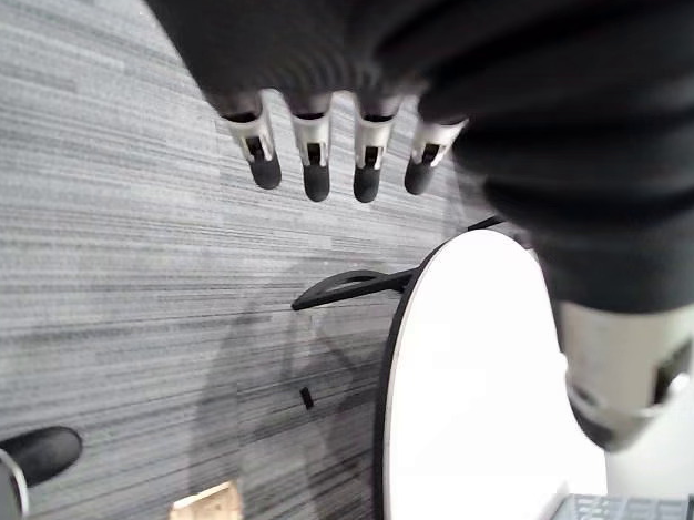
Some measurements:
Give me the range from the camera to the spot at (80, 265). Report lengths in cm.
Approx. 48.0 centimetres.
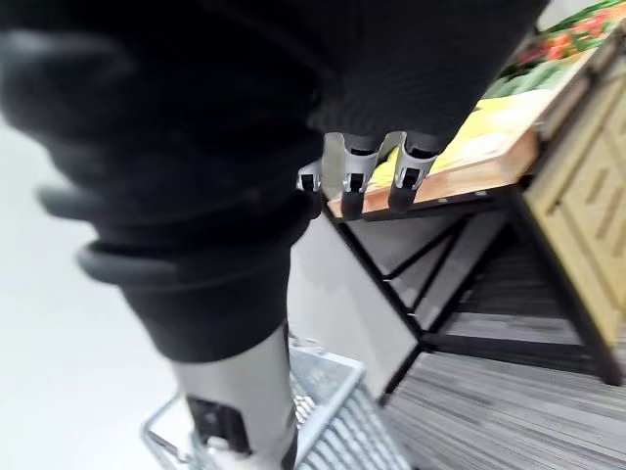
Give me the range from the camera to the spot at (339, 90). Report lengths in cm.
Approx. 7.4 centimetres.
